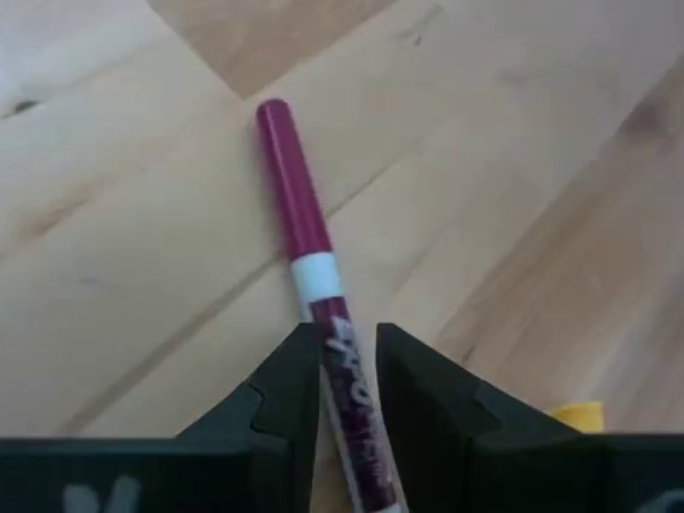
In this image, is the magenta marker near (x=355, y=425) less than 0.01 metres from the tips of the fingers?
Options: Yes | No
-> No
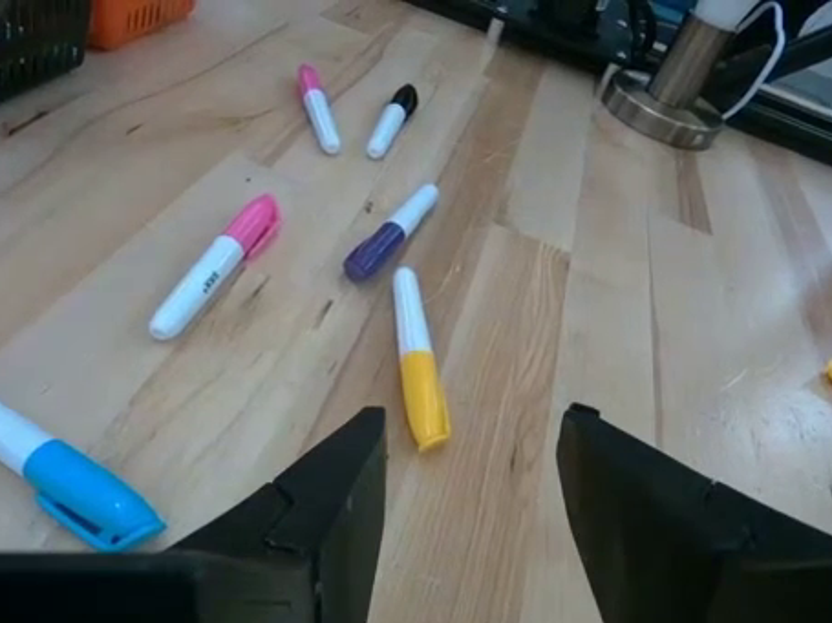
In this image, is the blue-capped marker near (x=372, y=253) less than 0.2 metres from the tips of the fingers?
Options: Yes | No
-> Yes
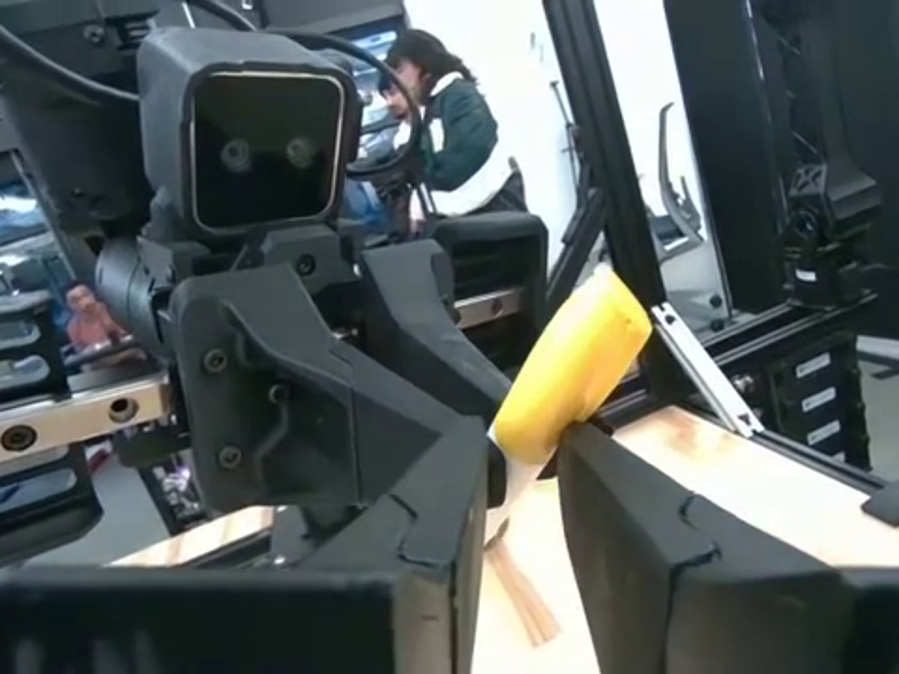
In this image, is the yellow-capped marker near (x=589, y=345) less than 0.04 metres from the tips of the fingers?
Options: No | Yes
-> Yes
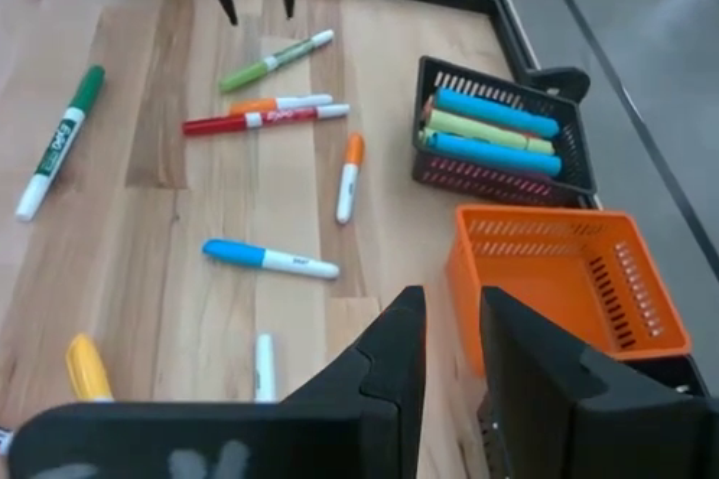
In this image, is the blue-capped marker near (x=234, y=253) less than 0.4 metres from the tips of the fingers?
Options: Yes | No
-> Yes
